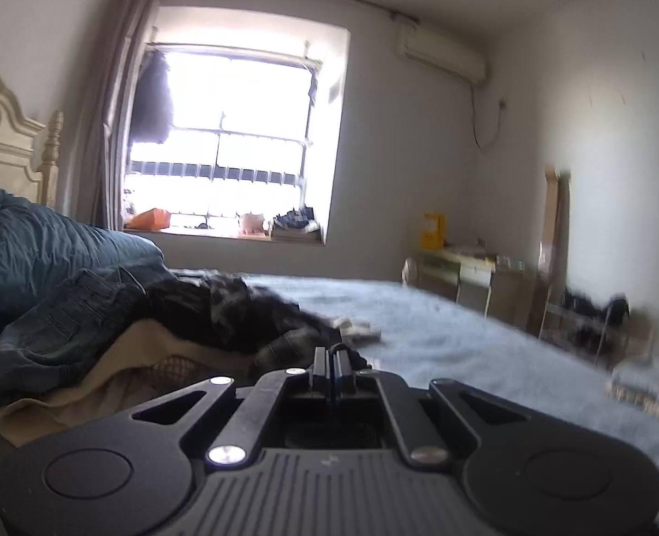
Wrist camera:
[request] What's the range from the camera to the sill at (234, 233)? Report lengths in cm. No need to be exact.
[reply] Somewhere near 236cm.
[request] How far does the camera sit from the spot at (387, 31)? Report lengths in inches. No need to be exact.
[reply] That's 88in.
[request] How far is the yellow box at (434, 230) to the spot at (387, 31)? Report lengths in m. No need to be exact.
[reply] Around 1.65m.
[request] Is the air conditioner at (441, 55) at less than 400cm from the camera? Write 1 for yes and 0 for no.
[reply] 1
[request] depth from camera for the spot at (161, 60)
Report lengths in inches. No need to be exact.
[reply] About 83in.
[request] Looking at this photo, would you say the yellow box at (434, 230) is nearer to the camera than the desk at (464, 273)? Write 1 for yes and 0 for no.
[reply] 0
